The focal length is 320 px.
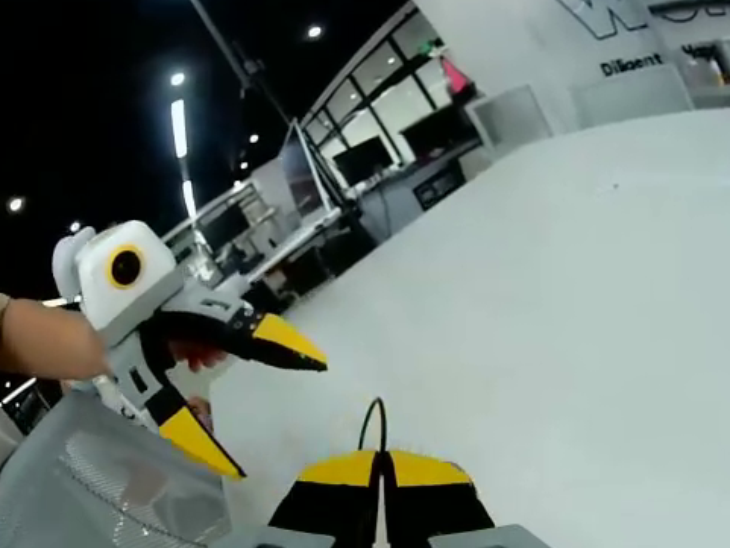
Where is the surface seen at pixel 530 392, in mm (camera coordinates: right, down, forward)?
(105, 75, 176)

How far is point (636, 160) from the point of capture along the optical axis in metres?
0.377

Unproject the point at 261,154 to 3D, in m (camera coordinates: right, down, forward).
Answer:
(-1.482, -1.717, 4.200)

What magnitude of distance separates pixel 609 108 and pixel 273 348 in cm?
129.2

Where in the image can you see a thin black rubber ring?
[371, 430]

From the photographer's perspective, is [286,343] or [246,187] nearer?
[286,343]

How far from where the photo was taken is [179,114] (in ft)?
7.568

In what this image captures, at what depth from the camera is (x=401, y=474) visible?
0.255 feet

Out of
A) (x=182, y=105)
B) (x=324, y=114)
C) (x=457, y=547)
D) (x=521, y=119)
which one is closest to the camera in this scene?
(x=457, y=547)

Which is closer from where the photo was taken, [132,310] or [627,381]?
[627,381]

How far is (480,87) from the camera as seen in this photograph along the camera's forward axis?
1.921 m

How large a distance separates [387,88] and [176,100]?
220.3cm

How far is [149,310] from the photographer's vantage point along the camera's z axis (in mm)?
185

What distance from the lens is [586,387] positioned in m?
0.151

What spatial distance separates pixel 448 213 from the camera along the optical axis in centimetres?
66.1

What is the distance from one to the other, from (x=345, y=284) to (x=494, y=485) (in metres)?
0.482

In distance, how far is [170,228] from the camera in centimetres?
384.8

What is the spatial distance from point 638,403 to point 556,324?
0.102 meters
